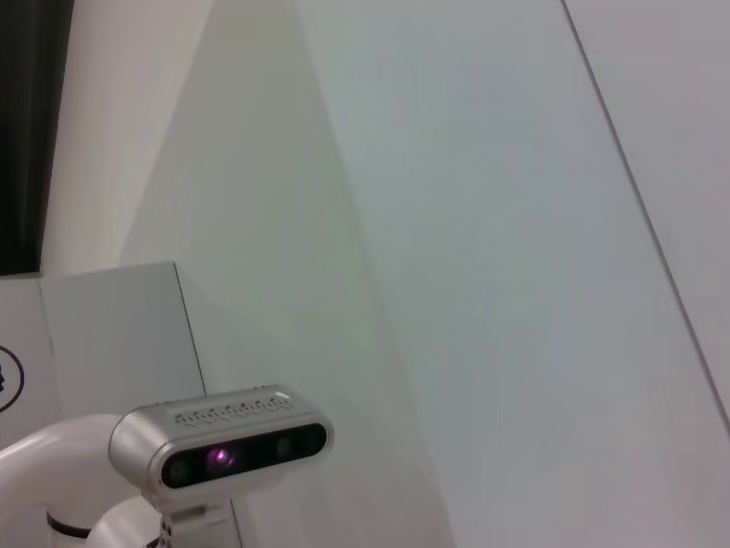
Q1. Report the depth value at the point at (707,487). (in metres)
A1. About 0.527 m.

Q2. What's the z-distance of the point at (493,40) from the camera (metres)?
A2. About 0.666 m.

Q3. Give the depth of the point at (551,355) relative to the camera. (in metres)
A3. About 0.656 m.

Q4. please estimate depth for the point at (684,30)
(in metres)
A4. About 0.497 m.

Q5. Is the point at (705,537) further away from the camera than the point at (451,439)? Return a boolean.
A5. False

